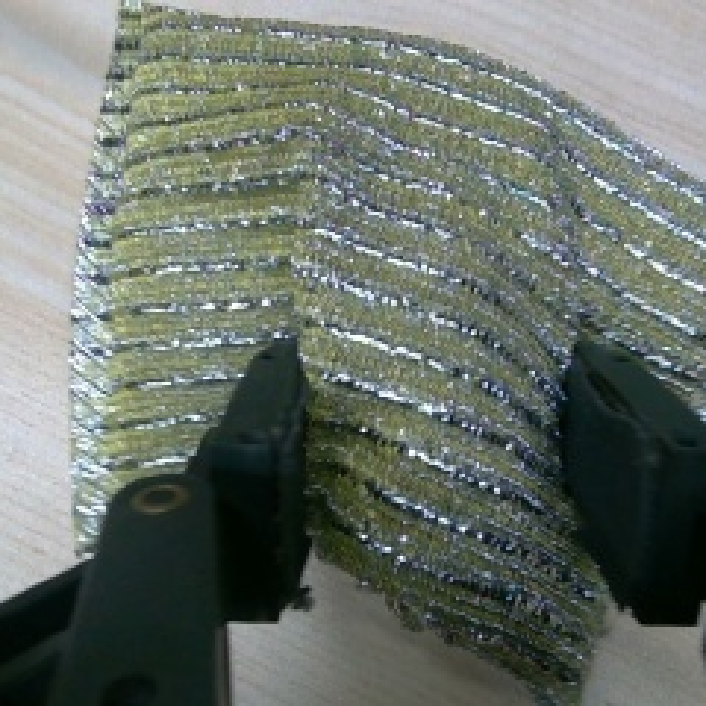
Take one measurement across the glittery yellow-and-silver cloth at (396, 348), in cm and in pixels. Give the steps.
Real span ≈ 7.7 cm
Edge pixels: (329, 556), (491, 58)
Span in the image = √((491 − 329)² + (556 − 58)²) = 524 px
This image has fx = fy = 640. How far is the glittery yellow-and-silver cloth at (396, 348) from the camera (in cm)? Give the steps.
Distance from the camera = focal length × real span / span in the image = 640 × 7.7 / 524 = 9.4 cm
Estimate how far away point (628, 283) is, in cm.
9.5
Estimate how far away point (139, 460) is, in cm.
9.4
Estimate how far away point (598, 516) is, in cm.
8.0
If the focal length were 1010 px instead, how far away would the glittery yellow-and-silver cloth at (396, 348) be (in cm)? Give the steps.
Distance from the camera = focal length × real span / span in the image = 1010 × 7.7 / 524 = 14.8 cm
